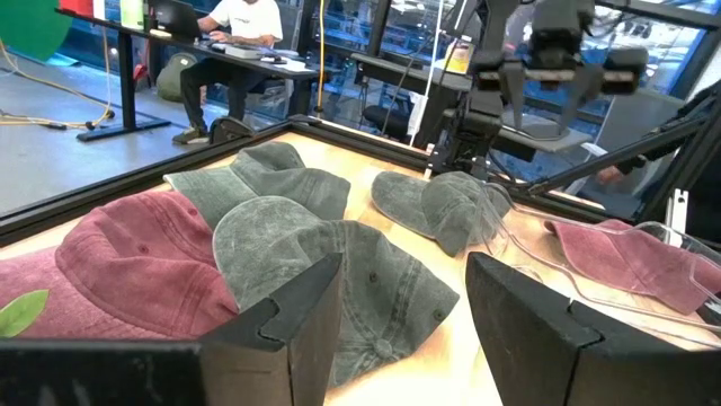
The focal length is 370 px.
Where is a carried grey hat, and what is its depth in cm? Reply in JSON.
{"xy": [434, 206], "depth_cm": 49.8}
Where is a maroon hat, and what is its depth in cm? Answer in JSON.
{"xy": [626, 259], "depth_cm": 49.5}
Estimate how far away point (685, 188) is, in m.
0.584
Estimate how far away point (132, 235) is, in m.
0.315
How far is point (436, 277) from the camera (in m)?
0.319
